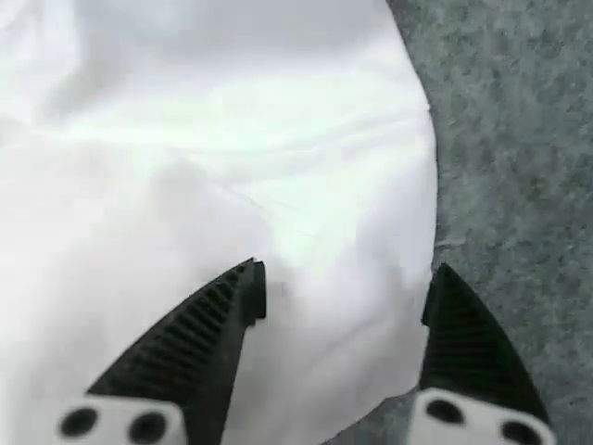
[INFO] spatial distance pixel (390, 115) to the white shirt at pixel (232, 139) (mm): 52
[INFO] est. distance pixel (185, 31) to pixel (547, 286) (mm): 148
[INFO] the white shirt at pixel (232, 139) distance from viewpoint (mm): 137
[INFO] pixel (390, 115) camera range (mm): 136
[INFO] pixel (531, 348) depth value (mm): 149
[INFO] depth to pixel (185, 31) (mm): 138
